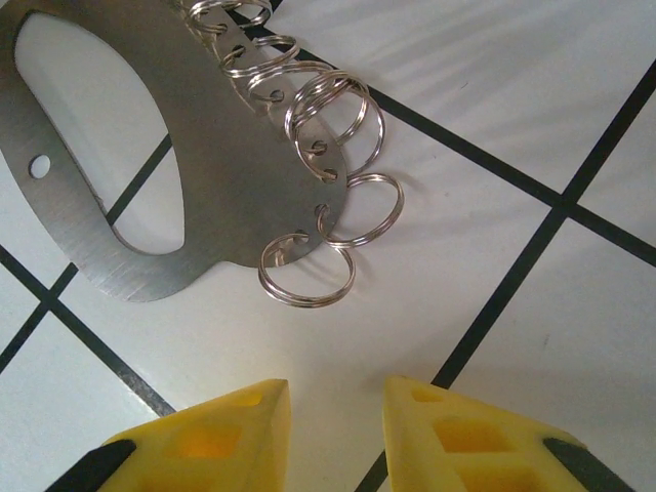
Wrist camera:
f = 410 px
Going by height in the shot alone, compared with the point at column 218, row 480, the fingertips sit higher.
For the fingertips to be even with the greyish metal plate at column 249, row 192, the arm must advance 3.8 cm.
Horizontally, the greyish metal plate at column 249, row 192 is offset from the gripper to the left.
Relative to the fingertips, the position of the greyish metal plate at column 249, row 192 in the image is higher.
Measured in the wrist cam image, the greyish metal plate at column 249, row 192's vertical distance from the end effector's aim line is 3.7 cm up.
